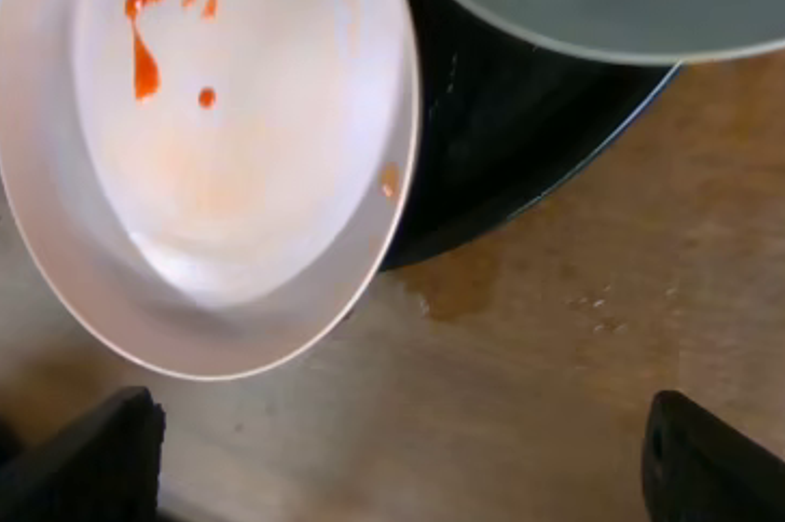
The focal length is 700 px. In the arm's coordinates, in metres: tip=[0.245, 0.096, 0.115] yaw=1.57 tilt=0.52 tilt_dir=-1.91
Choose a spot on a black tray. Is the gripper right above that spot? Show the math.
Black tray: pixel (525, 106)
Going straight down, the gripper lands at: (606, 191)
Offset right in the image ≈ -0.024 m
Offset up in the image ≈ 0.023 m
Image right, in the arm's axes = (cos(yaw), sin(yaw)) = (cos(1.57), sin(1.57)) = (0.001, 1.000)
Image up, in the arm's axes = (-sin(yaw), cos(yaw)) = (-1.000, 0.001)
Move = offset right × image right + offset up × image up = -0.024 × (0.001, 1.000) + 0.023 × (-1.000, 0.001) = (-0.023, -0.024) m
Goal = tip + move = (0.245, 0.096) + (-0.023, -0.024) = (0.222, 0.072) m
Length of the move = √((-0.023)² + (-0.024)²) = 0.033 m
Lined up (within 0.02 m)? 0.033 ≥ 0.02, so no
